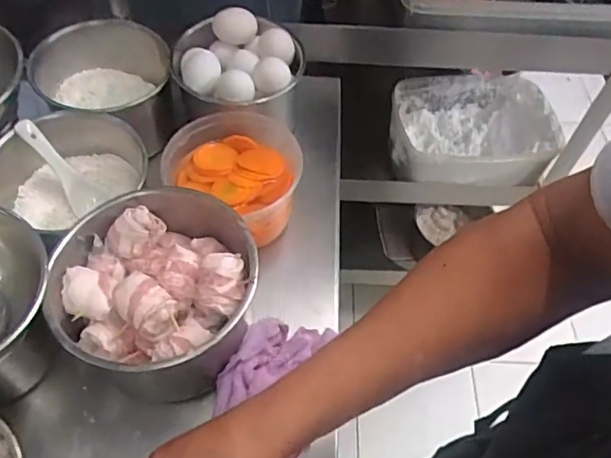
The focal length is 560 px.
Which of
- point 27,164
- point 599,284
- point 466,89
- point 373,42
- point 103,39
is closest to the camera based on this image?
point 599,284

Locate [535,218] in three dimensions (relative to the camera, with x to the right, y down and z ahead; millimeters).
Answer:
(157, -7, 380)

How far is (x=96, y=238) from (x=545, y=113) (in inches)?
34.44

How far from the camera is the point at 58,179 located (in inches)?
23.70

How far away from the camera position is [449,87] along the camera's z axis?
3.529 feet

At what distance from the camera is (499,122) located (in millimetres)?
1103

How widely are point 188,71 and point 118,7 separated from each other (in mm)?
131

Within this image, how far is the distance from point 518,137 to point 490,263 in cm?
79.1

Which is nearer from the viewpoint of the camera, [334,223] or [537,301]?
[537,301]

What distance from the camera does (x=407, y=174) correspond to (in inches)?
38.79

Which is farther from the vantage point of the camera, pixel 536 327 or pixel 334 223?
pixel 334 223

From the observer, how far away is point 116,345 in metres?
0.490

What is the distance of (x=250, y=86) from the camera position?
0.619 metres

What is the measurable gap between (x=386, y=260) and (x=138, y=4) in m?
0.810

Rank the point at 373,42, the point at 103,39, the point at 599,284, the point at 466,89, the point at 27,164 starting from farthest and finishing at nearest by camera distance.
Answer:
the point at 466,89 → the point at 373,42 → the point at 103,39 → the point at 27,164 → the point at 599,284

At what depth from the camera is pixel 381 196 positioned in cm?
103.5

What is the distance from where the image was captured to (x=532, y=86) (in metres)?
1.048

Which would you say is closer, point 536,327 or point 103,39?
point 536,327

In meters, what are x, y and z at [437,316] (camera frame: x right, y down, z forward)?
(0.092, 0.061, 0.388)

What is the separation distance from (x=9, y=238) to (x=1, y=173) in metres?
0.152

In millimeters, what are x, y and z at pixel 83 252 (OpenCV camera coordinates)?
(-204, 22, 516)

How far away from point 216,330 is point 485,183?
68.4cm

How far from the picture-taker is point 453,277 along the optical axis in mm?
386
